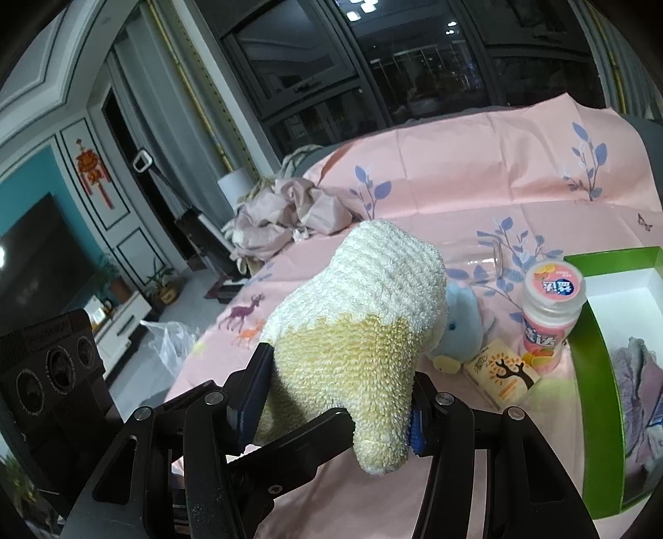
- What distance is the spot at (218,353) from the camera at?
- 45.3 centimetres
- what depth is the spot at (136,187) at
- 184.9 centimetres
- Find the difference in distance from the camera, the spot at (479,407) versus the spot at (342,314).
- 10.0 centimetres
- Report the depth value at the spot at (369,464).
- 7.1 centimetres
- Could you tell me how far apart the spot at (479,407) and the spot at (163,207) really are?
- 271.4 centimetres
